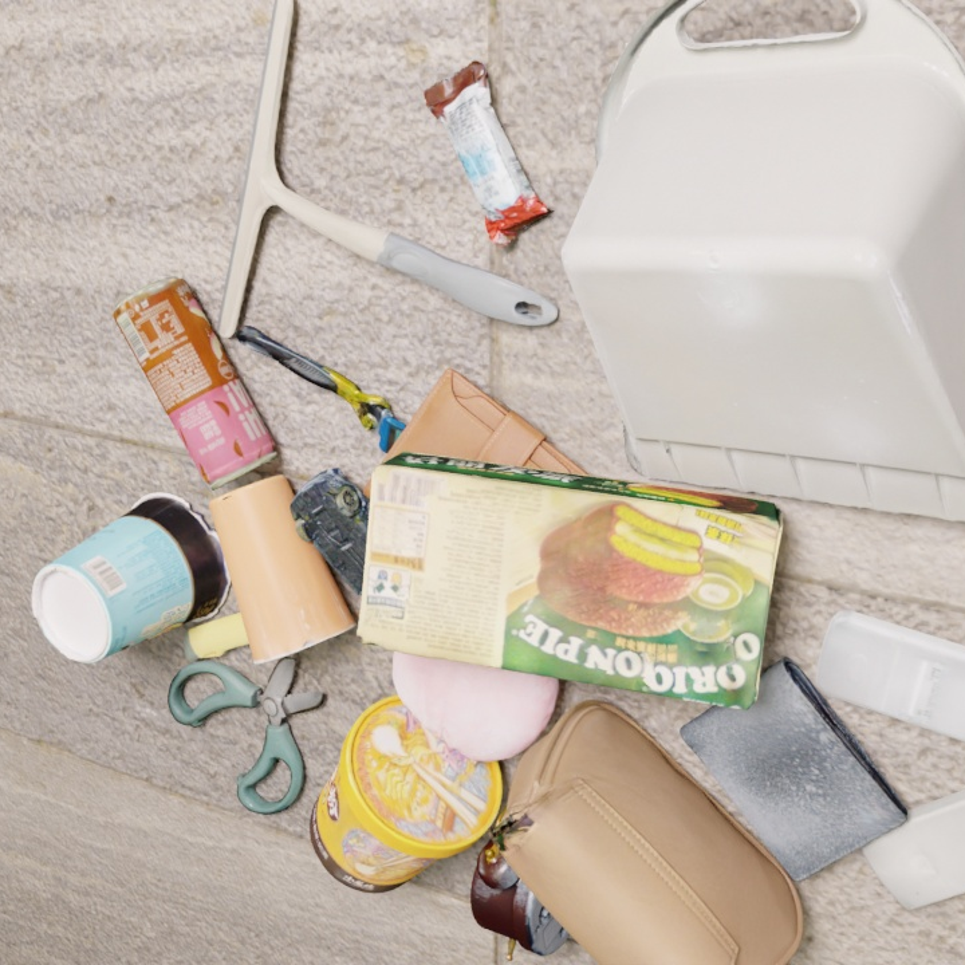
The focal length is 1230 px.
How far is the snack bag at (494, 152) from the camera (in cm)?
72.8
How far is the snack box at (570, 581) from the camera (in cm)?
73.3
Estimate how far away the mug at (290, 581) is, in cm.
89.1
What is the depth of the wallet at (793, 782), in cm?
76.8
